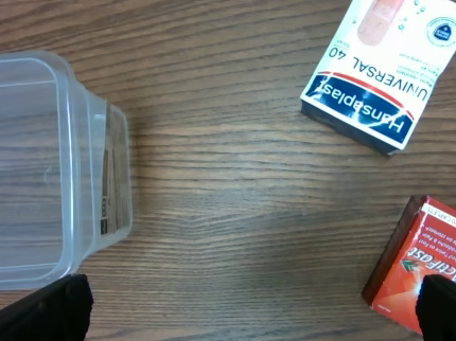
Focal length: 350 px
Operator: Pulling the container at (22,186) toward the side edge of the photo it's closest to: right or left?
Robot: left
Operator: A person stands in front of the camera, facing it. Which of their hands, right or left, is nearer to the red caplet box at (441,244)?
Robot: left
